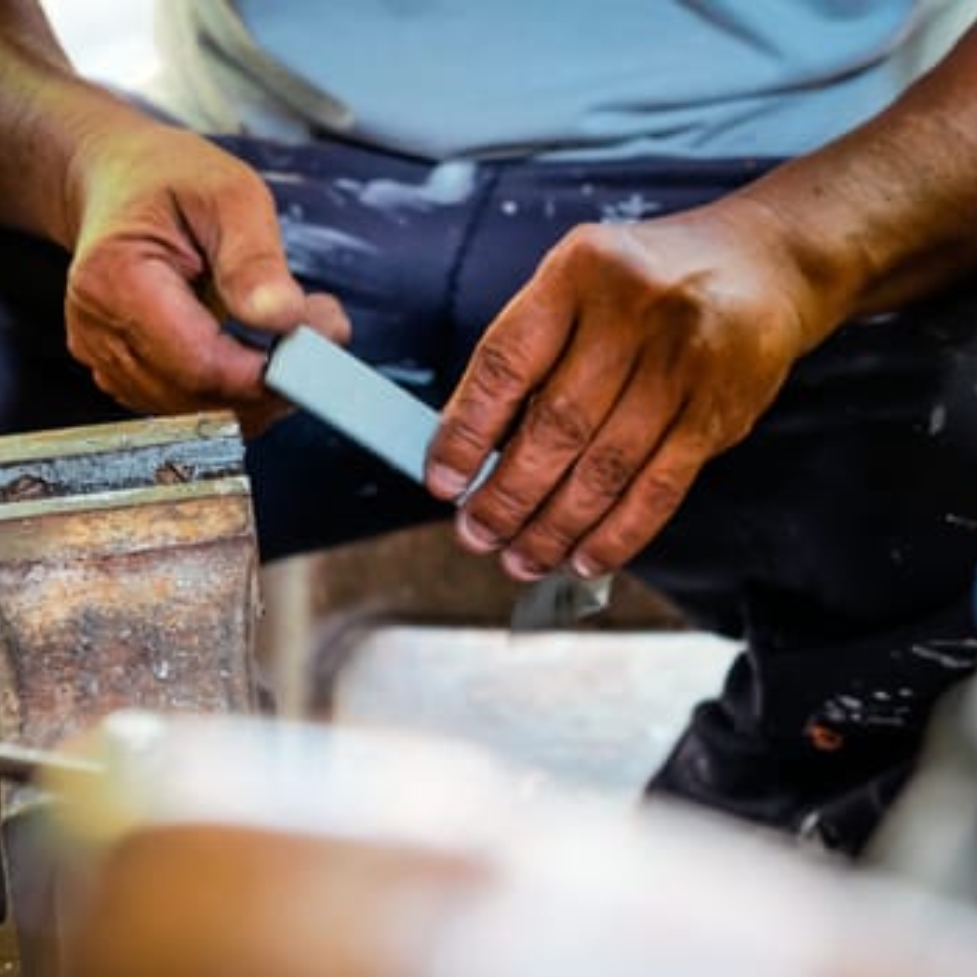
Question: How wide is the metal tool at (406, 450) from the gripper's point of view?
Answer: roughly 2.4 cm

